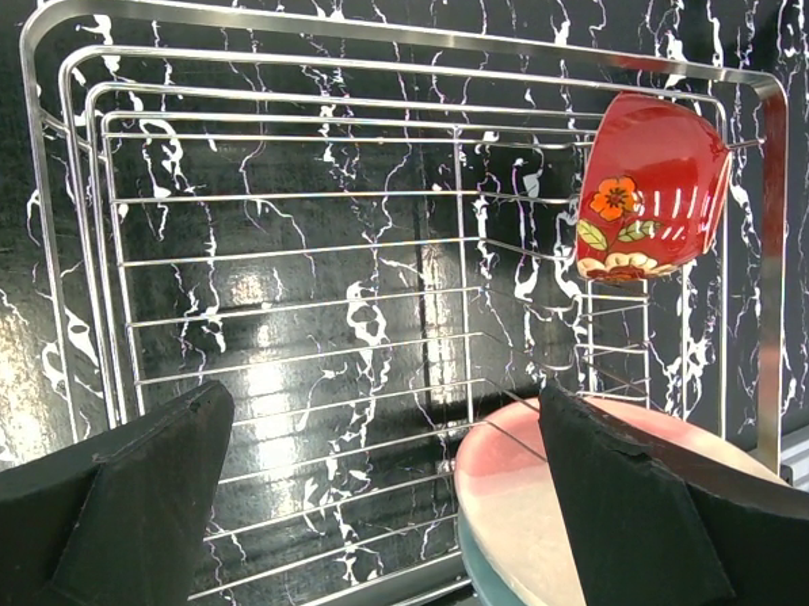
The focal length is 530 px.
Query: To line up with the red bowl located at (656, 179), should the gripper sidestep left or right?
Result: right
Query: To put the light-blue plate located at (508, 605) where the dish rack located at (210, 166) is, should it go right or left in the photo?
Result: left
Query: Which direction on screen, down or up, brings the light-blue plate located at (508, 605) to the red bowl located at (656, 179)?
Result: up
